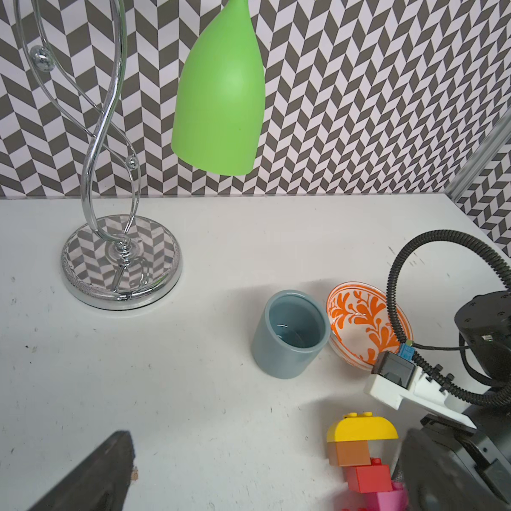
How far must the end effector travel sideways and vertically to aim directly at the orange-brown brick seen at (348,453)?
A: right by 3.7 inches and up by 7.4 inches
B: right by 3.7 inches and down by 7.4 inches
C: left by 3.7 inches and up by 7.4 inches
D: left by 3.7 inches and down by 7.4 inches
B
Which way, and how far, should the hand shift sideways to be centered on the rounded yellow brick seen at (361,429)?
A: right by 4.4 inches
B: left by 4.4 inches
A
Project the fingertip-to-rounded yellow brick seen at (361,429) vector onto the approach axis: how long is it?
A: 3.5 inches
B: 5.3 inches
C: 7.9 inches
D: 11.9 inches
B
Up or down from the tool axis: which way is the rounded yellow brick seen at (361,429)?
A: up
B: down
B
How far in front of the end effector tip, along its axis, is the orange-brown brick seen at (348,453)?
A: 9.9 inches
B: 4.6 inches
B
